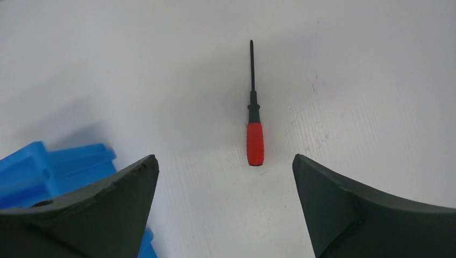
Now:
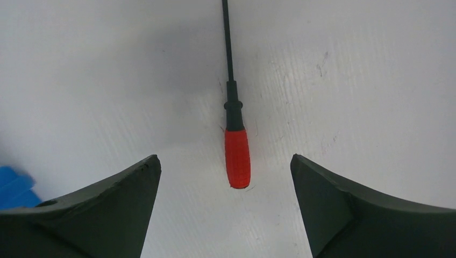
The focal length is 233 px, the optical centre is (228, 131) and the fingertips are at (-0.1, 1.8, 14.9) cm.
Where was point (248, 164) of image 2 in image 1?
[262, 149]
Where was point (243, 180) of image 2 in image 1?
[258, 160]
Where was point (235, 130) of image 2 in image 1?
[253, 123]
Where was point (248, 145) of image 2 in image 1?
[262, 135]
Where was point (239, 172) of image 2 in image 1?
[255, 154]
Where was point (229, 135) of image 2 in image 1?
[249, 127]
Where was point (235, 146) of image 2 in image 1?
[253, 135]
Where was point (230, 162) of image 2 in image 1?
[249, 146]
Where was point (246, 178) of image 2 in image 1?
[260, 158]
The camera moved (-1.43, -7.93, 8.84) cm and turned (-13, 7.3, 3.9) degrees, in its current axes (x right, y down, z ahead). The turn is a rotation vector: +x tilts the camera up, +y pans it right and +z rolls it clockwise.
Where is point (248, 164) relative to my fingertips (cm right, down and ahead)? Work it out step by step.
Same point in image 1: (262, 149)
Lens distortion: small
With the camera's turn undone = (262, 149) rotated by (13, -7.3, -3.9) degrees = (231, 95)
Parallax in y = 95 - 164 = -69 px
Pixels from centre = 95 - 131 = -36 px
Depth = (focal length * move down - pixels from centre * move ahead) / parallax = (233 * (-7.93) - (-36) * 8.84) / (-69) = (-1847.69 - (-318.24)) / (-69) = -1529.45 / (-69) = 22.2 cm
Right of the camera = (x - centre x) * depth / focal length = (248 - 228) * 22.2 / 233 = 1.9 cm
Down from the camera = (y - centre y) * depth / focal length = (164 - 131) * 22.2 / 233 = 3.1 cm
Offset = (right, down, depth) - fingertips = (1.9, 3.1, 22.2) - (-0.1, 1.8, 14.9) = (2.0, 1.3, 7.3) cm
Would the fingertips close on that exact spot? no
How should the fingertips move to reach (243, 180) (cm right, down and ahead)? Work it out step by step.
Same point in image 1: (258, 160)
Lens distortion: small
With the camera's turn undone = (258, 160) rotated by (13, -7.3, -3.9) degrees = (228, 106)
Parallax in y = 106 - 180 = -74 px
Pixels from centre = 106 - 131 = -25 px
Depth = (focal length * move down - pixels from centre * move ahead) / parallax = (233 * (-7.93) - (-25) * 8.84) / (-74) = (-1847.69 - (-221)) / (-74) = -1626.69 / (-74) = 22.0 cm
Right of the camera = (x - centre x) * depth / focal length = (243 - 228) * 22.0 / 233 = 1.4 cm
Down from the camera = (y - centre y) * depth / focal length = (180 - 131) * 22.0 / 233 = 4.6 cm
Offset = (right, down, depth) - fingertips = (1.4, 4.6, 22.0) - (-0.1, 1.8, 14.9) = (1.5, 2.8, 7.1) cm
Would the fingertips close on that exact spot? no
